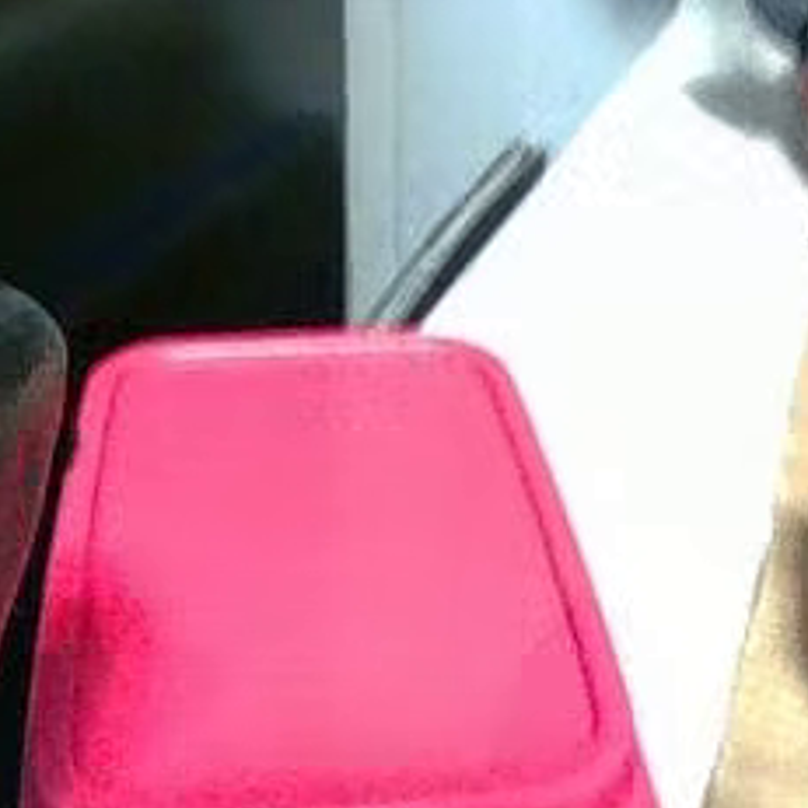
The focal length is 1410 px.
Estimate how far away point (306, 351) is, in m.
0.199
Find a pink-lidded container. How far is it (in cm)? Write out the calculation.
Pixel: (334, 760)
Edges: (32, 719), (626, 712)
Apparent size = √((626 − 32)² + (719 − 712)²) = 594 px
Physical size ≈ 5.9 cm
Depth = focal length × physical size / apparent size = 1410 × 5.9 / 594 = 14.0 cm
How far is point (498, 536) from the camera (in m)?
0.164
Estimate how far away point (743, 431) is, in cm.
30.2
